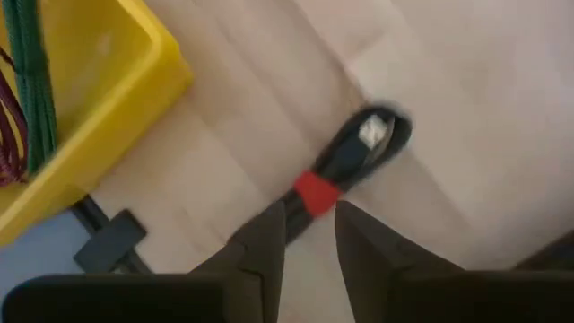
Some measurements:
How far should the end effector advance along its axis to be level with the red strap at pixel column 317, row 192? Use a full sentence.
The along-axis distance from the fingertips to the red strap at pixel column 317, row 192 works out to 57 mm.
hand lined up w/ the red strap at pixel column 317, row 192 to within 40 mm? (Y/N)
Y
